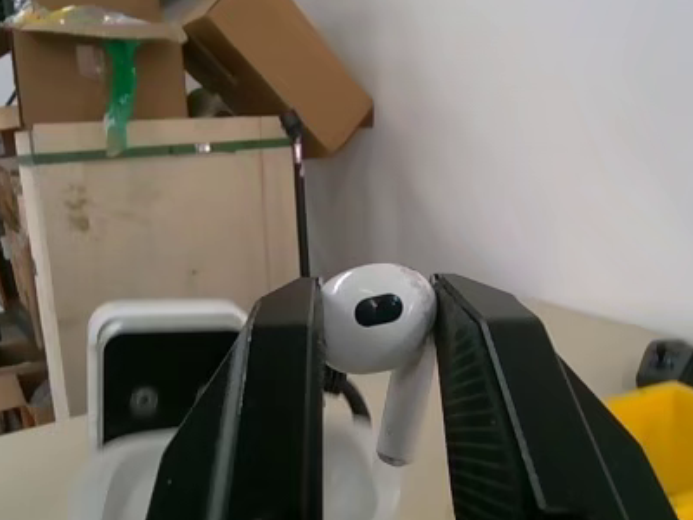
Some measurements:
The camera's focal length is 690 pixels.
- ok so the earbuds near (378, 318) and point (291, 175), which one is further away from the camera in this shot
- That would be point (291, 175).
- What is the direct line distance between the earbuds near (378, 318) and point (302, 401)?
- 1.3 inches
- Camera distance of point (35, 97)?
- 38.5 inches from the camera.
